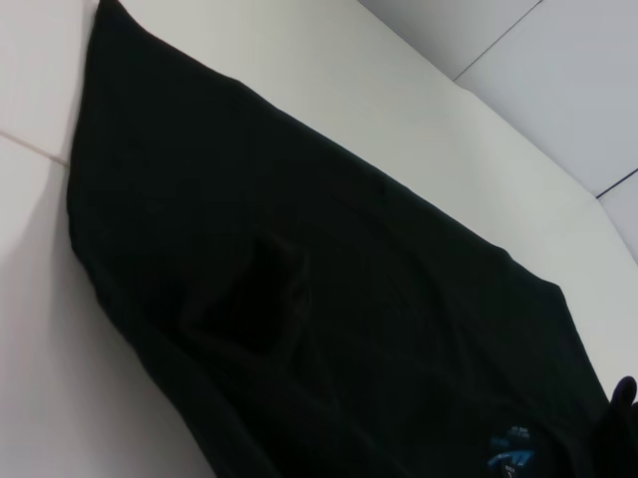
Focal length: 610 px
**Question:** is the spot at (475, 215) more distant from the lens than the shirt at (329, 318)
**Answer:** yes

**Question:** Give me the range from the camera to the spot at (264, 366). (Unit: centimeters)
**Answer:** approx. 28.5 centimeters

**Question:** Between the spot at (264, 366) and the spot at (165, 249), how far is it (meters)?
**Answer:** approx. 0.074 meters

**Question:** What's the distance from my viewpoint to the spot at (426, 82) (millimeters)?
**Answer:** approx. 810 millimeters

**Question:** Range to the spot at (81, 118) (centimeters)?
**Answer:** approx. 31.1 centimeters

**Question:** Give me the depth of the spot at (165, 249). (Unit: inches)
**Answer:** approx. 11.6 inches

